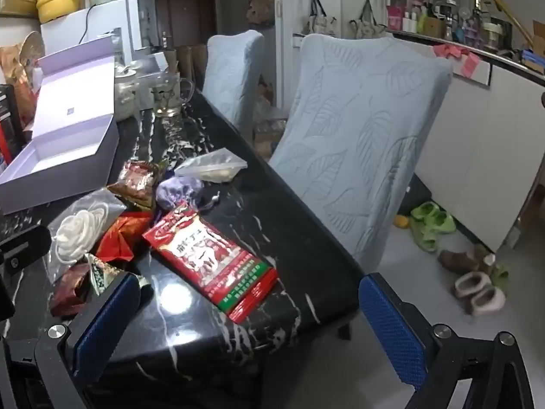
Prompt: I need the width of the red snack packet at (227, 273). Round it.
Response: 5 centimetres.

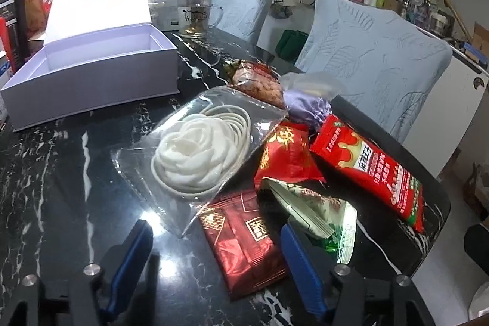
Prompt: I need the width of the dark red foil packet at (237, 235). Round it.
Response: 3 centimetres.

